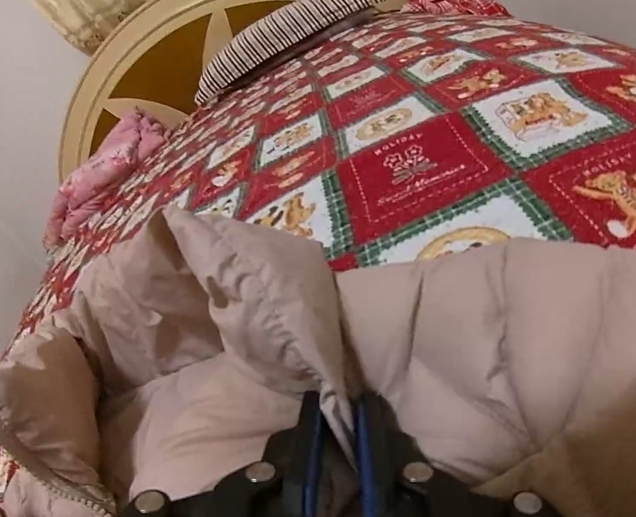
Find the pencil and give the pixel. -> Not found.
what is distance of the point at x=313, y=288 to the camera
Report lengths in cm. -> 11.5
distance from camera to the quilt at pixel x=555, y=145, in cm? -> 16.2
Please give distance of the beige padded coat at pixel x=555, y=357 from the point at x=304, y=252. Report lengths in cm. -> 8.6
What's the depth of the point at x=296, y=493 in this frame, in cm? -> 6.2
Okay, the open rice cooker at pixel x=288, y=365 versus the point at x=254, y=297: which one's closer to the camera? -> Can't see any open rice cooker.
